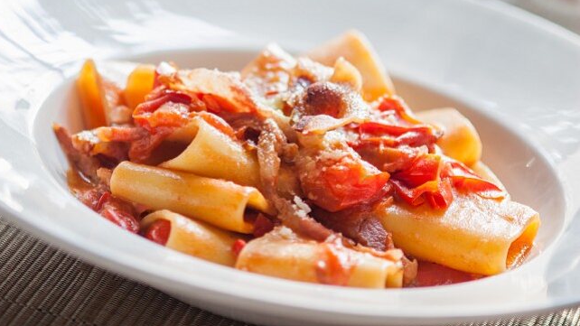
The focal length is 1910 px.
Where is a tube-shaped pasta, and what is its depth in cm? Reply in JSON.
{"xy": [321, 261], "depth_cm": 61.5}
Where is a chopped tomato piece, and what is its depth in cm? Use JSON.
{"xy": [343, 184], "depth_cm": 64.3}
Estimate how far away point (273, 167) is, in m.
0.657
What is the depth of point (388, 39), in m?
0.793
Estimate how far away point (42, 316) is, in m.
0.646
